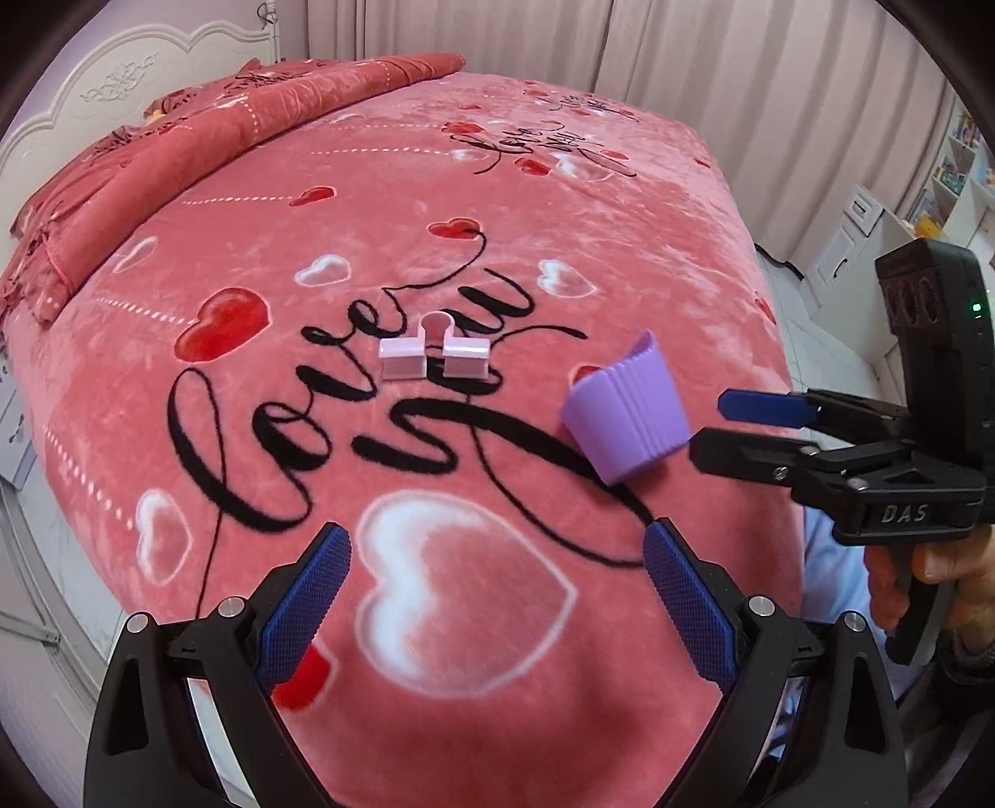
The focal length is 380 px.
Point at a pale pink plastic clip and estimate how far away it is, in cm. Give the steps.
Location: (402, 355)
Opposite edges: (379, 346), (489, 345)
Apparent span = sqrt((489 - 379)**2 + (346 - 345)**2) = 110 px
Real span ~ 6.7 cm
Depth = focal length * real span / apparent span = 380 * 6.7 / 110 = 23.1 cm
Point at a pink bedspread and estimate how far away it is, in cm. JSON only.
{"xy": [495, 654], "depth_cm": 15.2}
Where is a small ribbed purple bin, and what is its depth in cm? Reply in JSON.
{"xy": [623, 413], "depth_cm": 17.5}
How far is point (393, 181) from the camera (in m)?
0.392
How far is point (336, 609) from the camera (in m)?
0.156
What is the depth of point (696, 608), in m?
0.074
